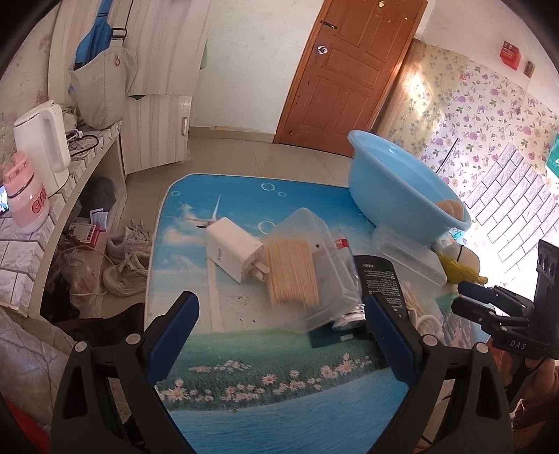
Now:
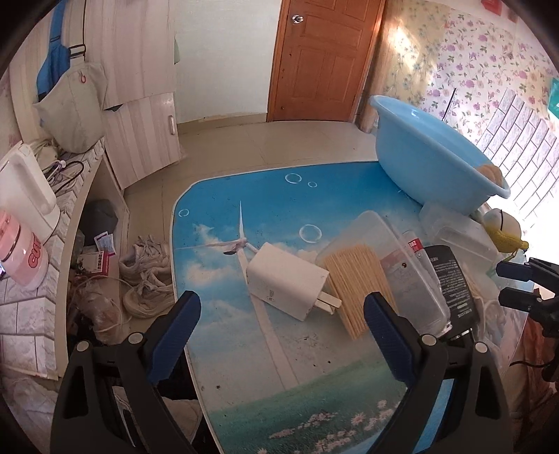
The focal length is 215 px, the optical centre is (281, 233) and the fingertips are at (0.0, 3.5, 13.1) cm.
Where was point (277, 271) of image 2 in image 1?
[227, 235]
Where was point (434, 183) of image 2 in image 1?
[389, 209]
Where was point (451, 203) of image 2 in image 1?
[405, 229]
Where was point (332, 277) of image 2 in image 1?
[268, 253]
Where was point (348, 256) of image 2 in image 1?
[287, 243]
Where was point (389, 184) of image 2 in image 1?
[353, 207]
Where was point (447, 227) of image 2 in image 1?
[389, 243]
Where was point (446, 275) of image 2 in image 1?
[378, 280]
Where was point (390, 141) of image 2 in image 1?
[358, 171]
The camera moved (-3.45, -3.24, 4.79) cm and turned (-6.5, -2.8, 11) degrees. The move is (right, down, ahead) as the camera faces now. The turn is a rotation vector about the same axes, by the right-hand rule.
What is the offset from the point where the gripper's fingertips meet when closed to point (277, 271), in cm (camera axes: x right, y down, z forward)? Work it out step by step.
In image 1: (227, 235)
Lens distortion: small
Without the rotation = (227, 235) rotated by (6.5, 2.8, -11) degrees = (237, 220)
Parallax in y = 220 - 271 = -51 px
Pixels from centre = 220 - 233 = -13 px
Depth = (focal length · move down - pixels from centre · move ahead) / parallax = (215 · (-3.24) - (-13) · 4.79) / (-51) = (-696.6 - (-62.27)) / (-51) = -634.33 / (-51) = 12.4 cm
Right of the camera = (x - centre x) · depth / focal length = (277 - 281) · 12.4 / 215 = -0.2 cm
Down from the camera = (y - centre y) · depth / focal length = (271 - 233) · 12.4 / 215 = 2.2 cm
Offset = (right, down, depth) - fingertips = (-0.2, 2.2, 12.4) - (0.0, 3.5, 13.1) = (-0.2, -1.3, -0.7) cm
Between the fingers? maybe
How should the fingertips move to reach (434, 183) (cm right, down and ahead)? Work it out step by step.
In image 1: (389, 209)
Lens distortion: too large to triangulate
Depth ≈ 19.9 cm
Right of the camera ≈ 17.9 cm
Down from the camera ≈ -5.8 cm
Offset = (right, down, depth) - fingertips = (17.9, -5.8, 19.9) - (0.0, 3.5, 13.1) = (17.9, -9.3, 6.8) cm
Between the fingers? no
